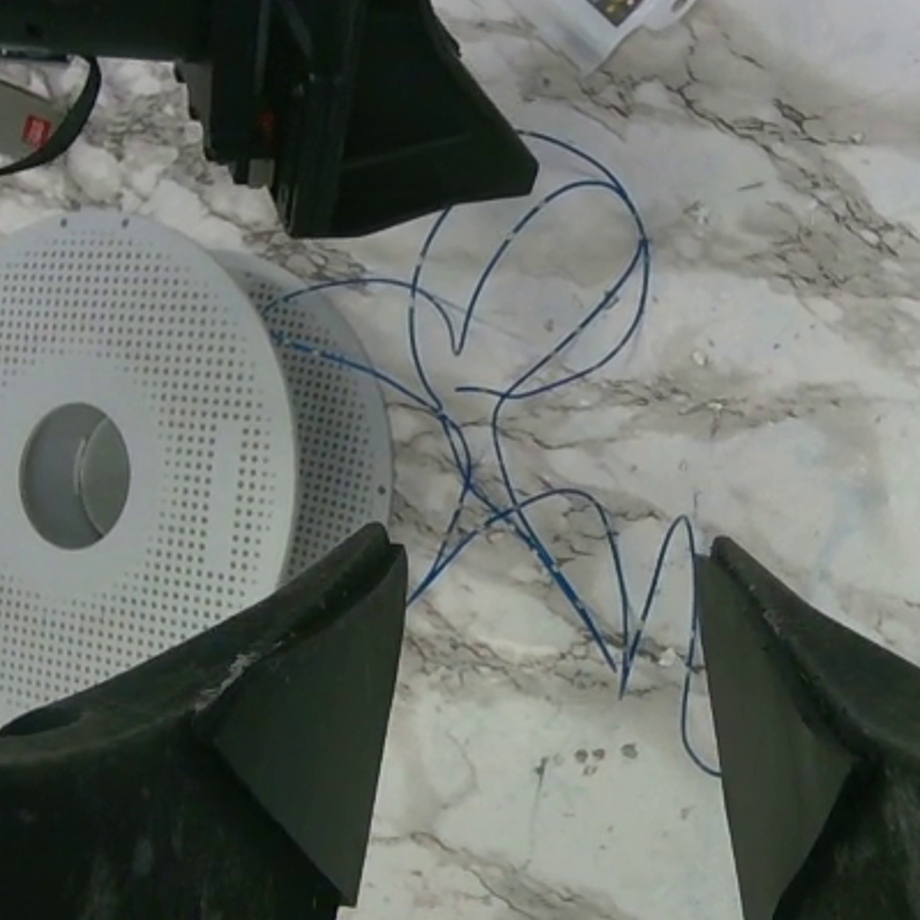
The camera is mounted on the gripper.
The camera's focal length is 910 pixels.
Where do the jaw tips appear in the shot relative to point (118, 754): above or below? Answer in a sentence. In the shot, the jaw tips are above point (118, 754).
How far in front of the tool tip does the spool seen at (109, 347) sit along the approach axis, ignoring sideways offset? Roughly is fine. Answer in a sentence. Ignoring sideways offset, the spool seen at (109, 347) is ahead of the fingertips along the approach axis by 16 centimeters.
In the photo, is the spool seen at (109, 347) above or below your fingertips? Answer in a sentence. In the photo, the spool seen at (109, 347) is above the fingertips.
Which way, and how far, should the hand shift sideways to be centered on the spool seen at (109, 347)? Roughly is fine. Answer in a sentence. For the fingers to line up with the spool seen at (109, 347), the hand should shift 17 centimeters to the left.
